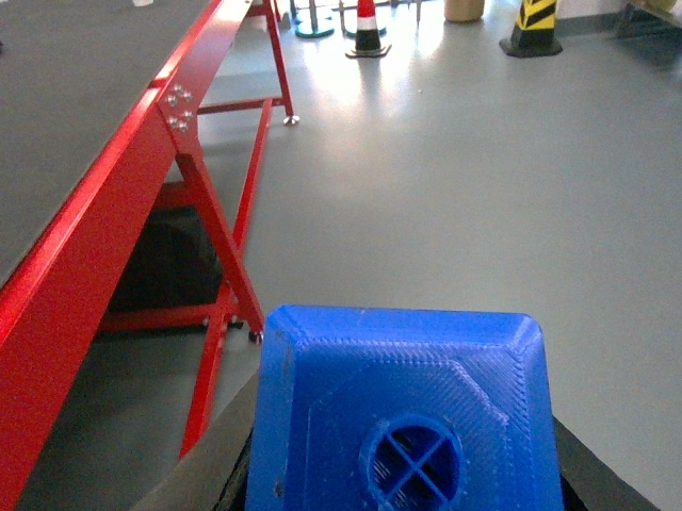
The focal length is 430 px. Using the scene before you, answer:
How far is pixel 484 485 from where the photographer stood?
0.202 feet

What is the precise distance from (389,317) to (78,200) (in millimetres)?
574

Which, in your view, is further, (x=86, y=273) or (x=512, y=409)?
(x=86, y=273)

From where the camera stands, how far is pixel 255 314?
4.215 ft

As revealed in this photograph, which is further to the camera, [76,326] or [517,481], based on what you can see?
[76,326]

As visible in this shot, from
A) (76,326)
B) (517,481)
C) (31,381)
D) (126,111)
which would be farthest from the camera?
(126,111)

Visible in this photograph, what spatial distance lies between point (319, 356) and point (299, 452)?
1.4 centimetres

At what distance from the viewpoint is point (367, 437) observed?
0.062m

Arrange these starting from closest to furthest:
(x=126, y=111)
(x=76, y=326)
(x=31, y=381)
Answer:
(x=31, y=381), (x=76, y=326), (x=126, y=111)

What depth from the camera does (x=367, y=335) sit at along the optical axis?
65 mm

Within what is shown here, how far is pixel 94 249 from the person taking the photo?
1.694 feet

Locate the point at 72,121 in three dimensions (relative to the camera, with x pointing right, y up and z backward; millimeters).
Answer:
(-433, 226, -668)

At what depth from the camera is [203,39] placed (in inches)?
38.67

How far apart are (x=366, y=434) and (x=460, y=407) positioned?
15 millimetres

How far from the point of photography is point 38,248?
0.460 meters

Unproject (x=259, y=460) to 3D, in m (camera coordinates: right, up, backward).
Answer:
(-0.014, -0.030, -0.066)

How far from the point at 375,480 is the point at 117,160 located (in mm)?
645

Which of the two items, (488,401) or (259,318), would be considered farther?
(259,318)

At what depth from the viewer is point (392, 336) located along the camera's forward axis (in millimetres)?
65

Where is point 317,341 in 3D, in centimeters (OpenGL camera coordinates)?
(-0.5, -1.1, -6.3)

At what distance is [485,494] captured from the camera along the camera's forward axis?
0.202 ft
